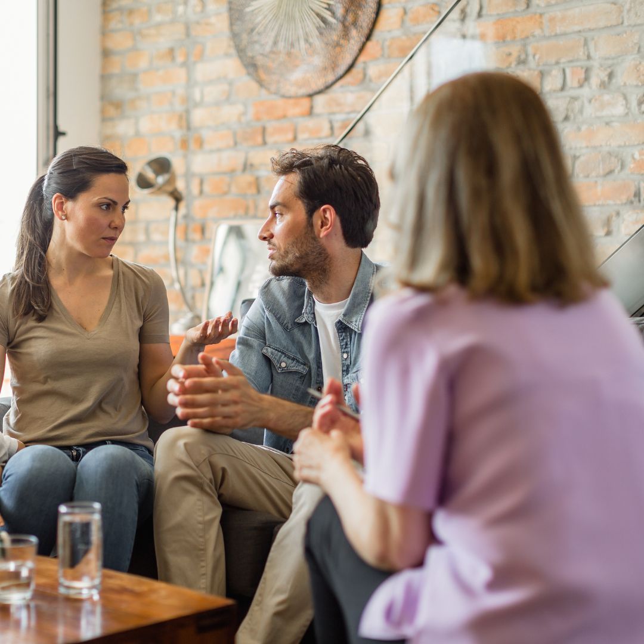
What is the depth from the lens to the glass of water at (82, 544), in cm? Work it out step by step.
Opposite edges: (79, 501), (79, 598)
Real size across the line of sight ≈ 12.9 cm
Apparent size = 598 - 501 = 97 px
Focal length ≈ 900 px
Depth = focal length × real size / apparent size = 900 × 12.9 / 97 = 119.7 cm
